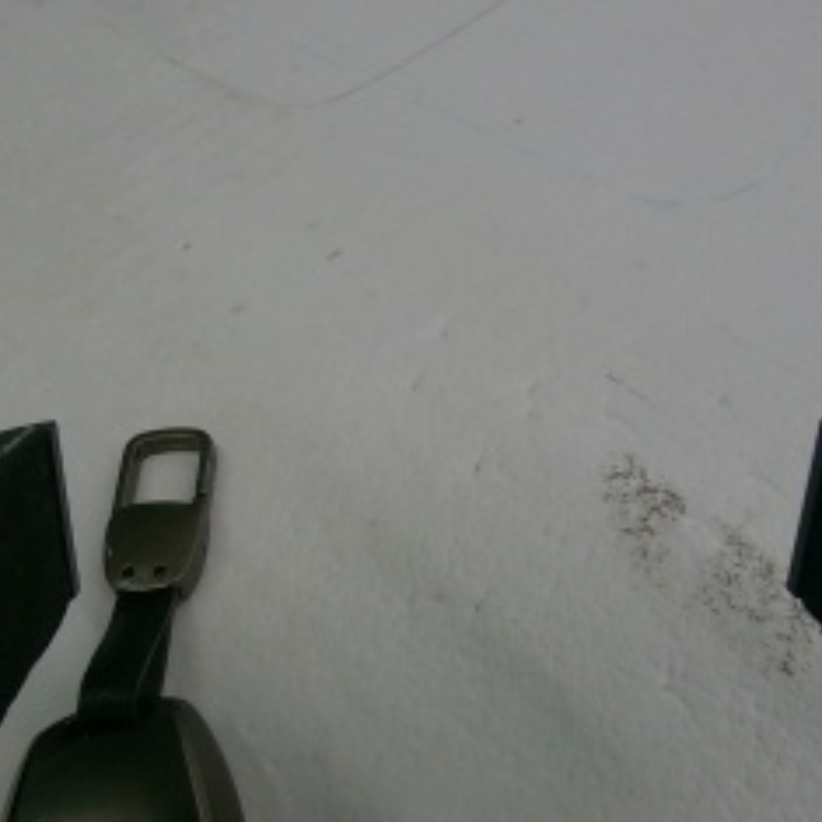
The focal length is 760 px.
How wide is the grey metal clasp where the fingers would close on it?
Around 0.020 m.

Checking: how far is the grey metal clasp from my camera right now?
Around 0.158 m.

